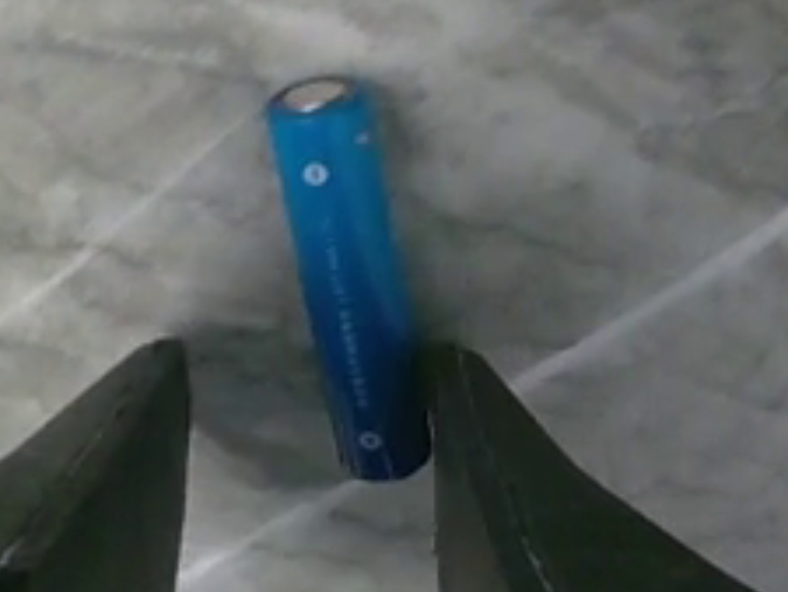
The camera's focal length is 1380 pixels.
Query: Edge to edge, how wide is the blue battery?
Result: 10 millimetres
